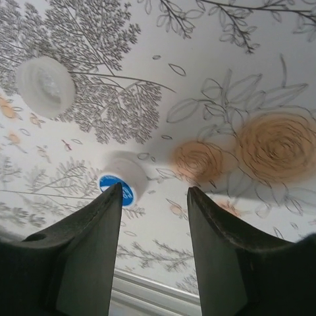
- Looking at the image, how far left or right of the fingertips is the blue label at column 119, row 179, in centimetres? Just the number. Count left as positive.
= +2.1
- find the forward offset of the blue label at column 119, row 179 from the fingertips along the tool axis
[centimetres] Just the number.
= 0.9
